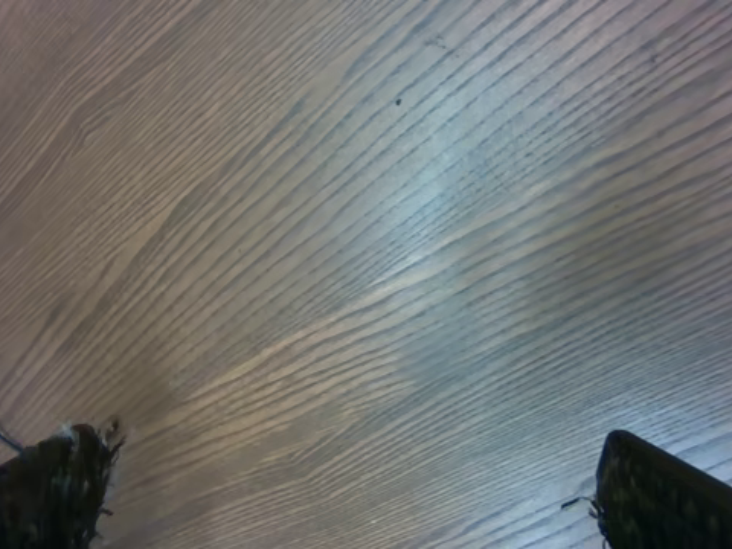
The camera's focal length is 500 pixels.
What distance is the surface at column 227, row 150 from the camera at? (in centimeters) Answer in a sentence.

From the lens, the surface at column 227, row 150 is about 32.4 cm away.

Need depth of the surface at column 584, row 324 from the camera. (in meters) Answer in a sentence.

The depth of the surface at column 584, row 324 is 0.277 m.

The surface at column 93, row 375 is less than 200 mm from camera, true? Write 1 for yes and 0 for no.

0

